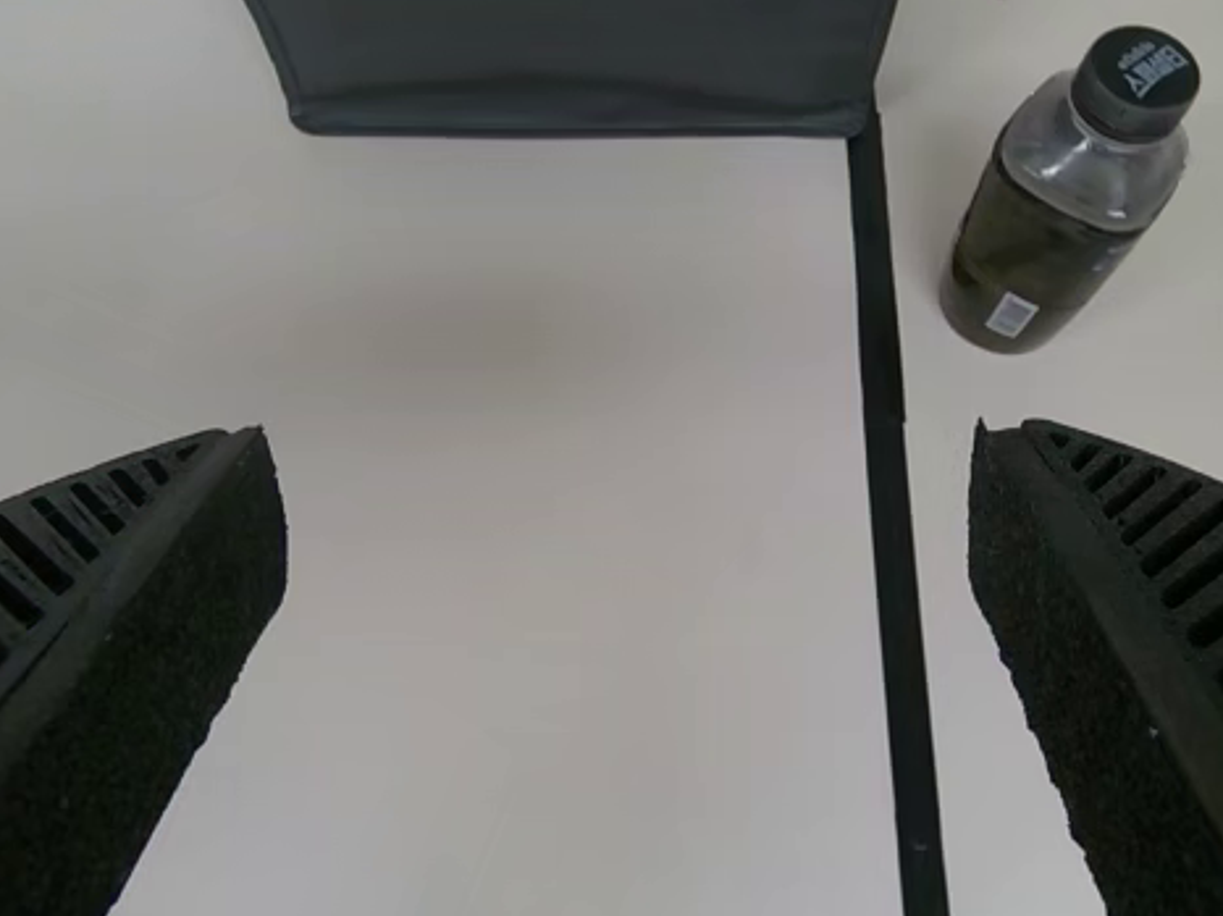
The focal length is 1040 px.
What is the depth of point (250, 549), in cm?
11.0
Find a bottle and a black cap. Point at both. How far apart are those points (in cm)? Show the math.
Bottle: at (1093, 153), depth ≈ 36.9 cm
Black cap: at (1137, 74), depth ≈ 35.1 cm
Difference across the image ≈ 2.5 cm
Depth difference = 36.9 - 35.1 = 1.8 cm
Total distance = sqrt(difference across the image^2 + depth difference^2) = sqrt(2.5^2 + 1.8^2) = 3.1 cm
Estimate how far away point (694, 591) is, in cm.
43.6
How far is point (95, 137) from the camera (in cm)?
52.2
